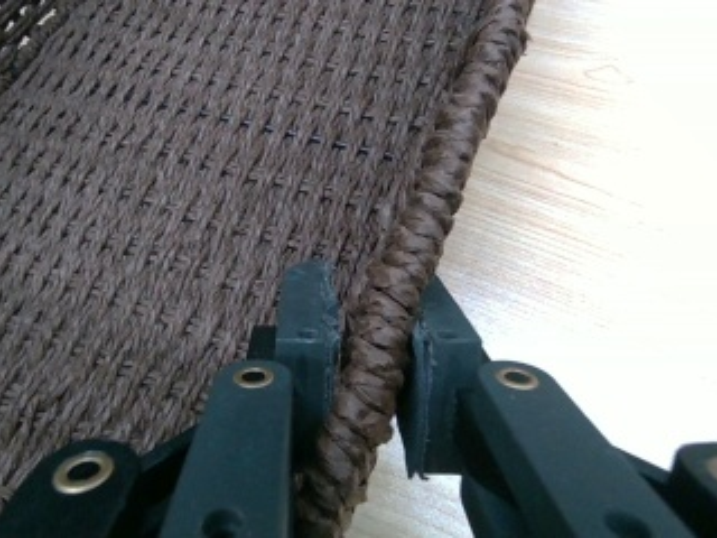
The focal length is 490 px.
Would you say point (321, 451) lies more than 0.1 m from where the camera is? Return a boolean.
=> false
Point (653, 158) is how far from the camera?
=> The depth is 0.220 m.
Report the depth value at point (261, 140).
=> About 0.217 m.
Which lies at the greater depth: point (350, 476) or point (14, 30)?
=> Point (14, 30) is the more distant one.
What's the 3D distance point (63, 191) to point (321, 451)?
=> They're about 0.198 m apart.
